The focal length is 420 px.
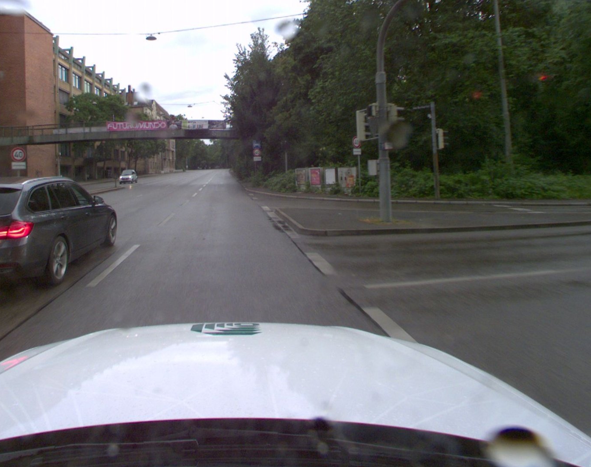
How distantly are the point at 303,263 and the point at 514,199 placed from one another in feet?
53.3

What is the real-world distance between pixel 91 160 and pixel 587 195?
7053 centimetres

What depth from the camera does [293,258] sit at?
735 centimetres

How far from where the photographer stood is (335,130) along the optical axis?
29.6 meters

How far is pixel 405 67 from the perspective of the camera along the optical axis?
2687cm

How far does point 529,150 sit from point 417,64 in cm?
1442

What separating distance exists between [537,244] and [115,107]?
64.0 m

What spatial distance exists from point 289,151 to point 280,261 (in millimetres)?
22820

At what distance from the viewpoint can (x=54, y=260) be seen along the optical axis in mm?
5023

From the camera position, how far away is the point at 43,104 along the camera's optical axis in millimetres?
43664

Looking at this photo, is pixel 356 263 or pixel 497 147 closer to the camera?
pixel 356 263

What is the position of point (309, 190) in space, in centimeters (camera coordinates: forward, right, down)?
(2452, 64, -250)

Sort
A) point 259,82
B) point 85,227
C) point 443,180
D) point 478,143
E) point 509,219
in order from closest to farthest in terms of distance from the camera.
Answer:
point 85,227
point 509,219
point 443,180
point 478,143
point 259,82

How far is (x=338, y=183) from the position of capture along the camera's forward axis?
23467 millimetres

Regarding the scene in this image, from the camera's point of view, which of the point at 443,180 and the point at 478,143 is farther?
the point at 478,143

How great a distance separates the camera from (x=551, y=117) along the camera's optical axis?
34.7 m

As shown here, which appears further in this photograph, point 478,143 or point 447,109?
point 478,143

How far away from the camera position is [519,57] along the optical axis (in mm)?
21103

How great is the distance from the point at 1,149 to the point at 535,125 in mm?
49855

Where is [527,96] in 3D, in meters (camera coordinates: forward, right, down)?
(26.82, 13.44, -8.18)

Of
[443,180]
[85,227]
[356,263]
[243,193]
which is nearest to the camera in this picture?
[85,227]

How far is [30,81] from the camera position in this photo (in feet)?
132

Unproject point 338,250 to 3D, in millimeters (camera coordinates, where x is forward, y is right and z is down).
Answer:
(8137, 697, 275)
